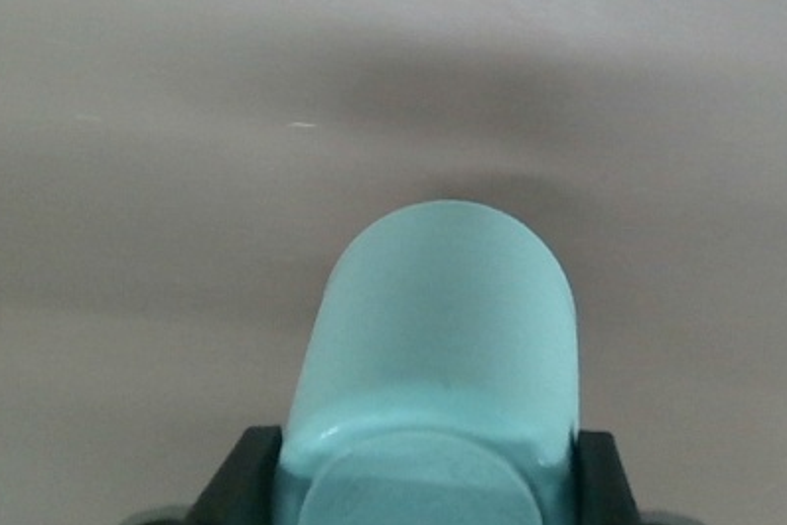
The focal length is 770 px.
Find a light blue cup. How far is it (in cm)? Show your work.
Location: (425, 512)
Edges: (289, 421), (575, 431)
Size in the image = √((575 - 289)² + (431 - 421)²) = 286 px
Physical size ≈ 5.4 cm
Distance = focal length · physical size / size in the image = 770 · 5.4 / 286 = 14.5 cm
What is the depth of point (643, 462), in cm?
34.2
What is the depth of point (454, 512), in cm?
13.6
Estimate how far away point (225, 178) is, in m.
0.309
